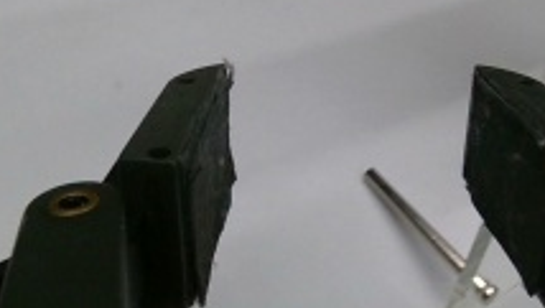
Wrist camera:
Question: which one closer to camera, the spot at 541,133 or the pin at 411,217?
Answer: spot at 541,133

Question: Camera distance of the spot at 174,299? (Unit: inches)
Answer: 3.3

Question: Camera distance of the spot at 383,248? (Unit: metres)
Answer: 0.219

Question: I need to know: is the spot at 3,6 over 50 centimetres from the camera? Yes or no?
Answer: no

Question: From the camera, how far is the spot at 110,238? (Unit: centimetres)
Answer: 6.9

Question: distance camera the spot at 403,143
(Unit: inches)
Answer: 10.0

